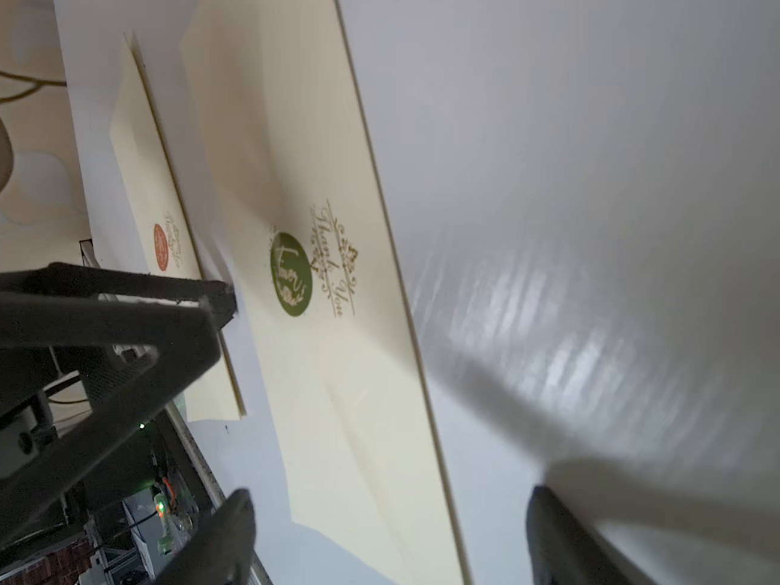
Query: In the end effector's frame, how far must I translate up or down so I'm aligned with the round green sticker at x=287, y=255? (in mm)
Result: You'd move 28 mm up.
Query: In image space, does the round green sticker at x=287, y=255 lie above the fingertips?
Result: Yes.
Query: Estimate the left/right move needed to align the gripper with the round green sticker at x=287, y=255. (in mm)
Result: Looks like 39 mm left.
